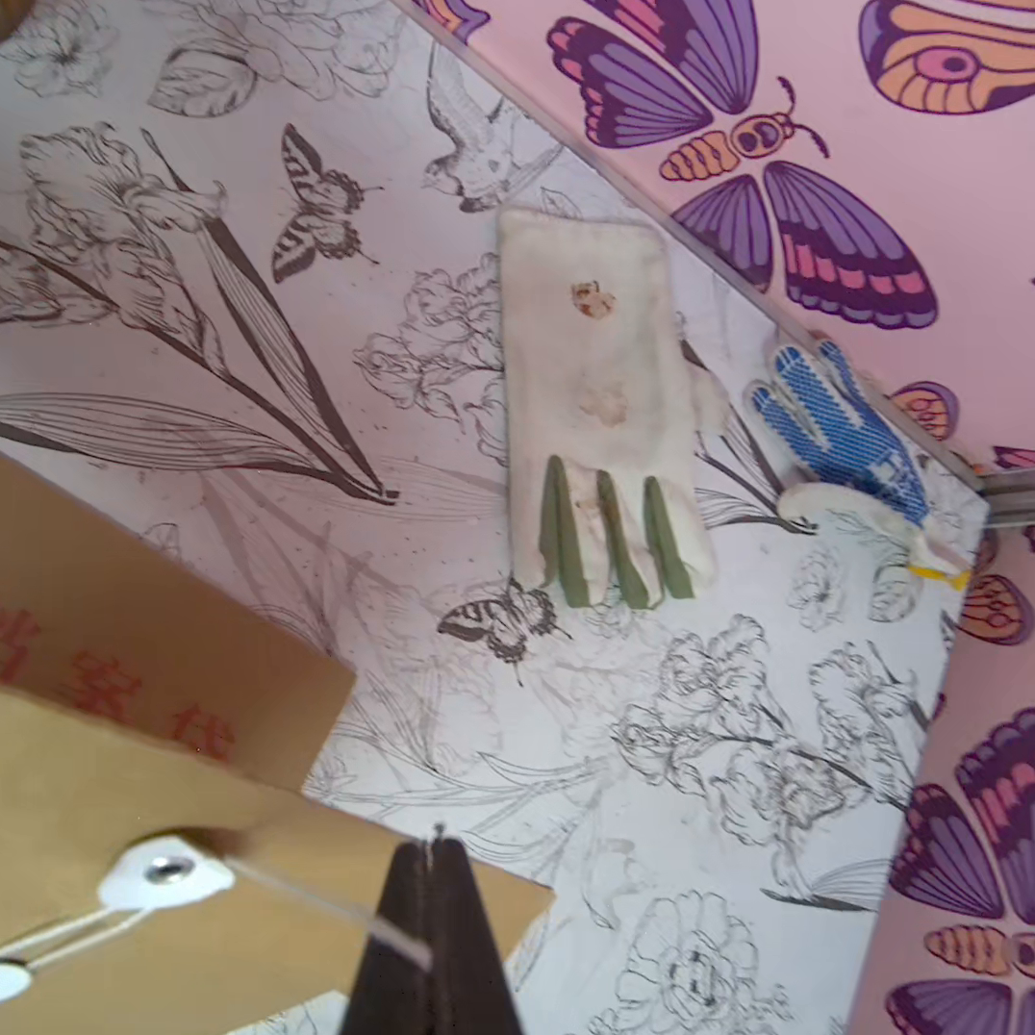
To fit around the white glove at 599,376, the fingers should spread 0.13 m.
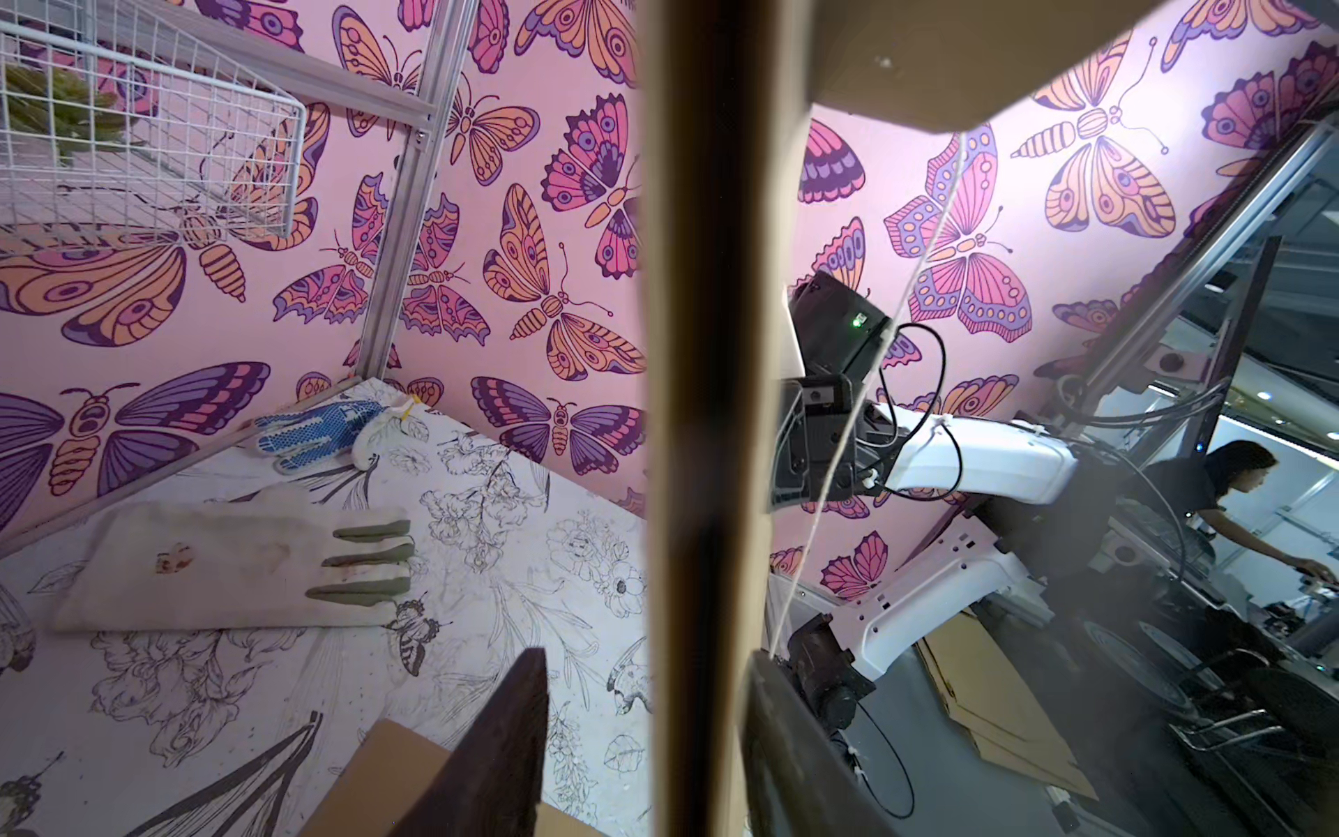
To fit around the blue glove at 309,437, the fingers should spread 0.07 m.
